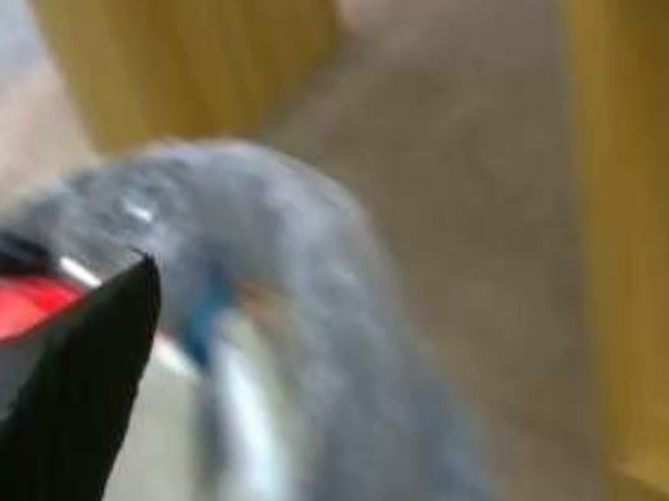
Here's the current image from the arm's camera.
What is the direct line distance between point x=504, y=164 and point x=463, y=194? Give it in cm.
5.8
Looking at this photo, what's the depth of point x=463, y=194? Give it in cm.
88.4
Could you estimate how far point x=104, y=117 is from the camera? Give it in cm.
98.2
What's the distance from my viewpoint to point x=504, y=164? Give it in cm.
89.4
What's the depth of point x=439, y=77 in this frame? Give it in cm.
105.3
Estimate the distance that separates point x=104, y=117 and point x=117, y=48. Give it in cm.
6.6
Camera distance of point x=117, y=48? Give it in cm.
97.2
